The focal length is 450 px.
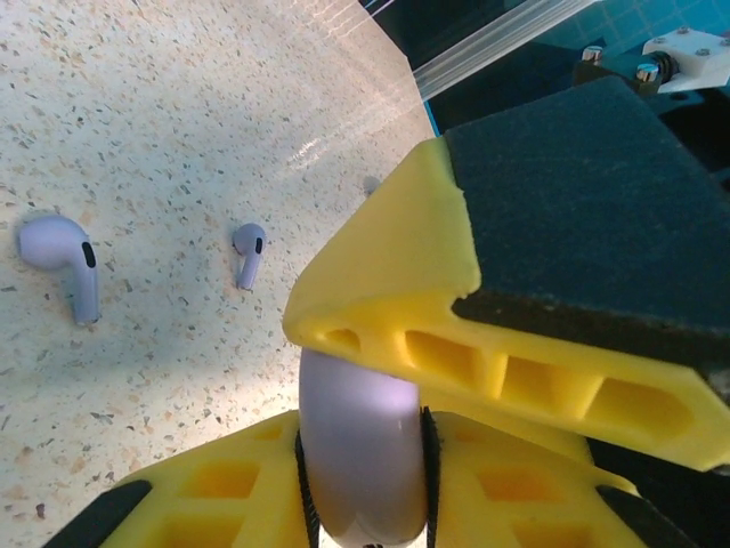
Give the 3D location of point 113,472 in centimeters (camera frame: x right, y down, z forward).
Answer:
(-7.2, 5.7, 12.5)

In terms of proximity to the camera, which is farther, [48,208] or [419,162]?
[48,208]

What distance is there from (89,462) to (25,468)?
0.015 m

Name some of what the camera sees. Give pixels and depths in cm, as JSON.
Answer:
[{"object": "purple charging case", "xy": [359, 458], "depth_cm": 6.6}]

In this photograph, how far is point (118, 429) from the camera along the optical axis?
13.1cm

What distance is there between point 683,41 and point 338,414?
0.477 feet

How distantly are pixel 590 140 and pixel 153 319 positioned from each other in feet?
0.475

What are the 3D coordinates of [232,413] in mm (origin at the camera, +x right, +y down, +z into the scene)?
(-50, 53, 168)

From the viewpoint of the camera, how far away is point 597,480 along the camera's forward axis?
0.062 meters

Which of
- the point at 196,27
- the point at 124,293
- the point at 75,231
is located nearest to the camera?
the point at 75,231

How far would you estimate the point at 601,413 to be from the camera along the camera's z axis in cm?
5.6

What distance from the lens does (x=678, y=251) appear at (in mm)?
45

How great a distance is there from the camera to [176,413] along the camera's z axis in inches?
5.84

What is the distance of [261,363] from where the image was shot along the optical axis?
0.191 m

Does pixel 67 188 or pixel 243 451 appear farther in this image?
pixel 67 188

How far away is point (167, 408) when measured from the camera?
146 mm

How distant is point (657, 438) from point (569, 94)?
5.3 cm

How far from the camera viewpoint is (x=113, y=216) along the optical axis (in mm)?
156
